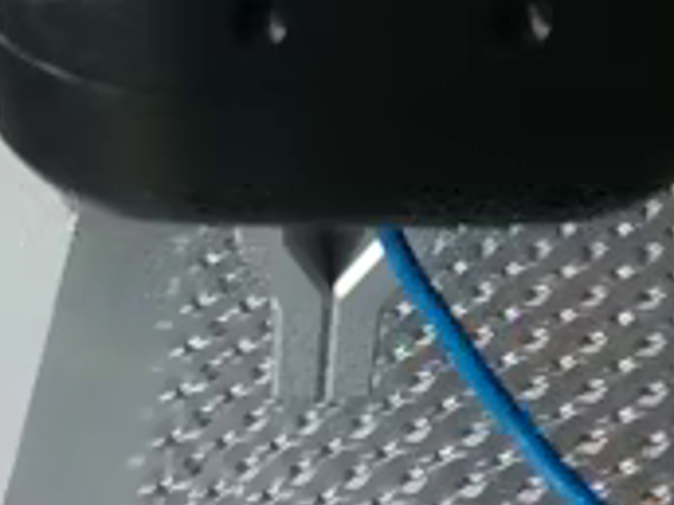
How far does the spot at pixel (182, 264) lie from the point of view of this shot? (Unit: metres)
0.484 m from the camera.

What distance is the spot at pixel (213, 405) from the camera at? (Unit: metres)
The camera is 0.445 m from the spot at pixel (213, 405).

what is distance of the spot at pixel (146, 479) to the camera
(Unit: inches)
Around 17.0 in.

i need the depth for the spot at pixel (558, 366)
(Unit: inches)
Close to 17.3 in.

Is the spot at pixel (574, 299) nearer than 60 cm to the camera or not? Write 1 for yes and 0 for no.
1

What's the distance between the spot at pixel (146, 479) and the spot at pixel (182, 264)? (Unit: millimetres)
About 95 mm apart.

